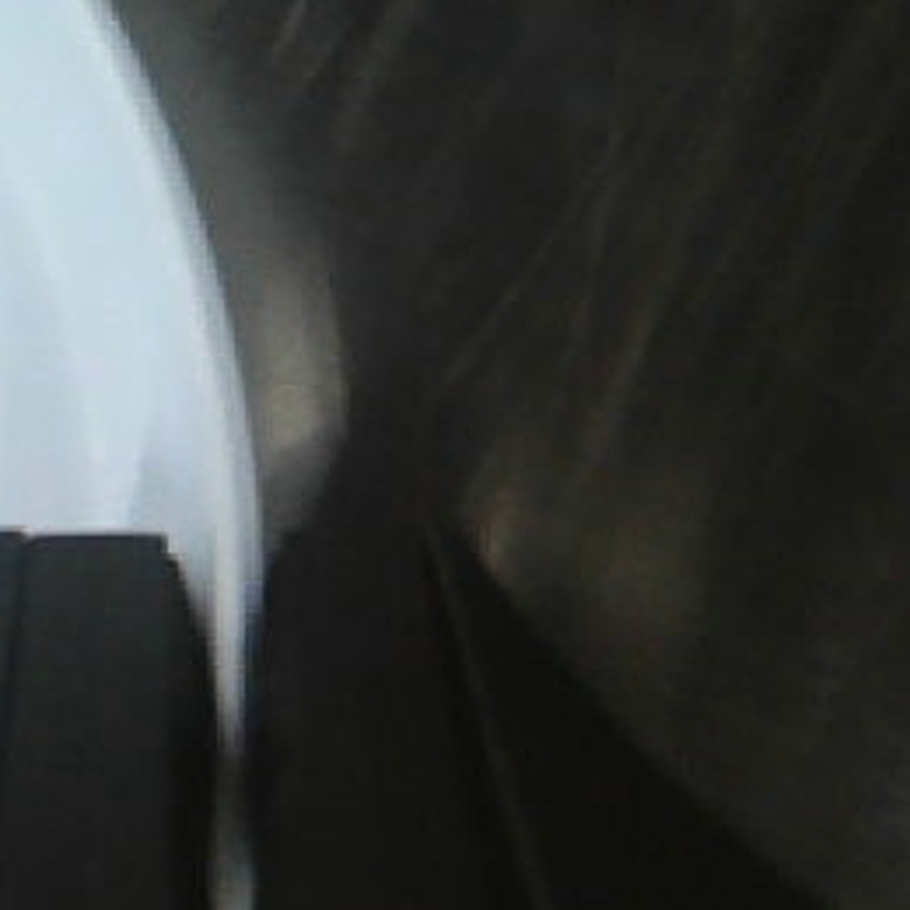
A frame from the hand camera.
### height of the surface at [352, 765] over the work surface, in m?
0.052 metres

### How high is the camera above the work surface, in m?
0.144 metres

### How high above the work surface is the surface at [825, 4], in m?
0.000 metres

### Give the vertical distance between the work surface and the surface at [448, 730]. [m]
0.048 metres

